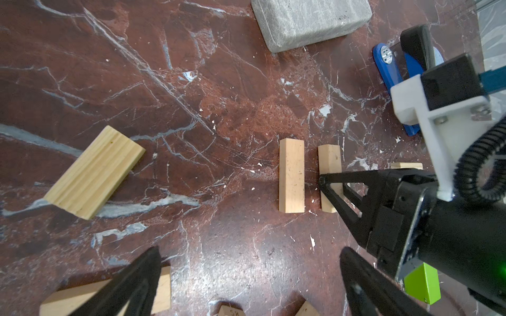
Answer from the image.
Along the camera's left-right direction, which way would the pale wood block at (x=81, y=191) have to move to get closer to the lime green block at (x=422, y=280): left or right?
Right
Suppose a lens blur is added that grows stronger with distance from the camera. Which of the pale wood block at (x=81, y=191) or the lime green block at (x=422, y=280) would be more blurred?
The lime green block
Suppose the robot is aiming for the pale wood block at (x=81, y=191) but is positioned above the lime green block at (x=422, y=280) by mistake. To fix this, should it move right or left?
Left
